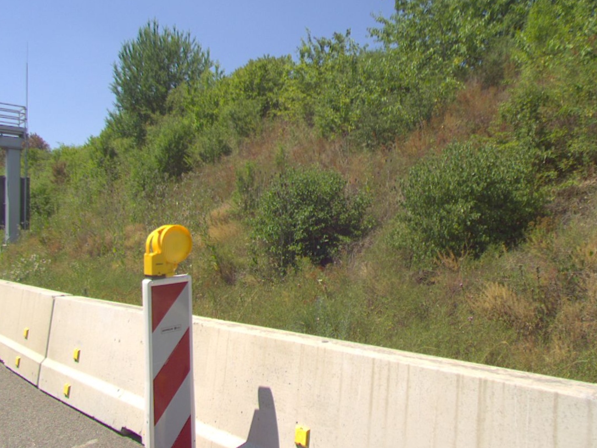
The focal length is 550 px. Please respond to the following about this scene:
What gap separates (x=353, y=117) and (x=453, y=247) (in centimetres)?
745

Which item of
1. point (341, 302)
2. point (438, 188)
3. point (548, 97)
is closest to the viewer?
point (341, 302)

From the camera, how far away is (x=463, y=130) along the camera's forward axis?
1185cm

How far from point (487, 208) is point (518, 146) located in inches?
69.0

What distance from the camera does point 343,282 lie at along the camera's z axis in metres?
7.79

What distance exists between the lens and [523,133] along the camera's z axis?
9.39 meters

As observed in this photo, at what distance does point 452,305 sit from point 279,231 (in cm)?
414

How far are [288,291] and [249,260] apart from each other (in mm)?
2437

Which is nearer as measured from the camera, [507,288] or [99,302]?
[507,288]

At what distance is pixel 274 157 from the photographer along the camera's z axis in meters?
17.0

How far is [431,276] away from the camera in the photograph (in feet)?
27.3

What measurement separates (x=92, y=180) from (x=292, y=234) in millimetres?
20294

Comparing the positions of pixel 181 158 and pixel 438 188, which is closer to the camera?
pixel 438 188

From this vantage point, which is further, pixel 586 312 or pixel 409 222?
pixel 409 222

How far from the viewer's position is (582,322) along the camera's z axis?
6144 millimetres

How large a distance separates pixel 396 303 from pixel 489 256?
1.68 m

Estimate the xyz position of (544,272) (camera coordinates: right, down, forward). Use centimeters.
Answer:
(285, 54, 631)

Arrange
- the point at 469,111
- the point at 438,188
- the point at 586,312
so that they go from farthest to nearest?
the point at 469,111 → the point at 438,188 → the point at 586,312

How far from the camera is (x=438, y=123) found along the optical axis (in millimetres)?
12837

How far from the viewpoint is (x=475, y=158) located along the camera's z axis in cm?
902

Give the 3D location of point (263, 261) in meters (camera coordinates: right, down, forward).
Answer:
(-0.69, 0.74, 11.11)

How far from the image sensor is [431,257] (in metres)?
8.33

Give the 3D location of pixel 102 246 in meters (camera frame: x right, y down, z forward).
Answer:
(-6.11, 0.69, 17.20)
